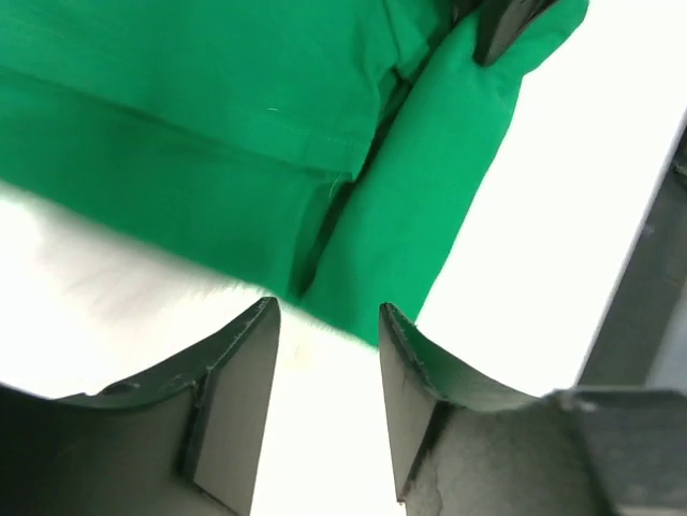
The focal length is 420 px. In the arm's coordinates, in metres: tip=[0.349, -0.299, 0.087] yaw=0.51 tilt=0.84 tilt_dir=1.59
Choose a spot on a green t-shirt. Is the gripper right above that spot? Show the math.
Green t-shirt: at (237, 134)
Going straight down, the gripper lands at: (272, 278)
Offset right in the picture ≈ -0.016 m
Offset up in the picture ≈ 0.065 m
Picture right, in the arm's axes = (cos(yaw), sin(yaw)) = (cos(0.51), sin(0.51)) = (0.873, 0.488)
Picture up, in the arm's axes = (-sin(yaw), cos(yaw)) = (-0.488, 0.873)
Move = offset right × picture right + offset up × picture up = -0.016 × (0.873, 0.488) + 0.065 × (-0.488, 0.873) = (-0.046, 0.049) m
Goal = tip + move = (0.349, -0.299) + (-0.046, 0.049) = (0.303, -0.250) m
Distance to move = √((-0.046)² + 0.049²) = 0.067 m
Lined up (within 0.02 m)? 0.067 ≥ 0.02, so no
